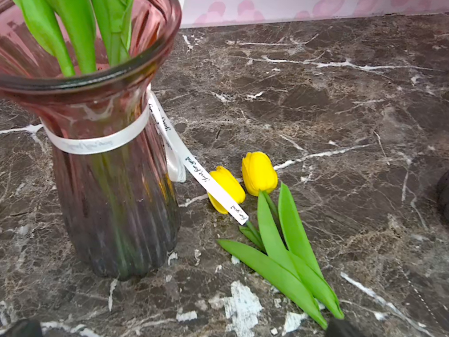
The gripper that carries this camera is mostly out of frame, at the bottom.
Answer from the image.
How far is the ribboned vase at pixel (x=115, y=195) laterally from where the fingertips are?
left 4.1 cm
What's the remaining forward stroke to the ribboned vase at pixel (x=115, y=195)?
9.6 cm
